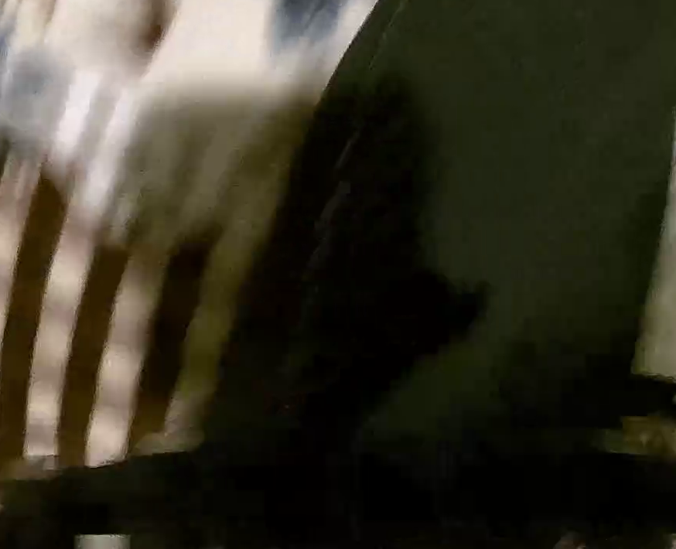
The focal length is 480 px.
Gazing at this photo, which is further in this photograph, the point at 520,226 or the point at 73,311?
the point at 520,226

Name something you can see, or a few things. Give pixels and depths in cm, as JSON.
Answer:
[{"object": "black garment", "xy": [543, 101], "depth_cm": 23.3}]

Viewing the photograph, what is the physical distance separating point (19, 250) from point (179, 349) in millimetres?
81

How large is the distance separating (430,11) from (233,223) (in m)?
0.14

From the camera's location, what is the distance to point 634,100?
0.844 ft

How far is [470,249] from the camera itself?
0.23m

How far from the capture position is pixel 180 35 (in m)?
0.17

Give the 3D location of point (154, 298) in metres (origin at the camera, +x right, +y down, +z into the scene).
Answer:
(-0.076, 0.011, 0.186)

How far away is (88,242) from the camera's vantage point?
0.17 m

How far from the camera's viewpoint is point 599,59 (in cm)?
24.2

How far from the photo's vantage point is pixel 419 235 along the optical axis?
0.22 meters

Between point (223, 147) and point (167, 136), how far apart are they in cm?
2.4

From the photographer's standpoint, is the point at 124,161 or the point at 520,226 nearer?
the point at 124,161

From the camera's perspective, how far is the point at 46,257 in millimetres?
168

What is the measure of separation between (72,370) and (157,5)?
15.8 cm

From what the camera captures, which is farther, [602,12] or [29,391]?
[602,12]

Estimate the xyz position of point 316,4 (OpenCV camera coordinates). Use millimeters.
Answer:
(-12, -121, 188)

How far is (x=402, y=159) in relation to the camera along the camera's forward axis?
21.2 centimetres
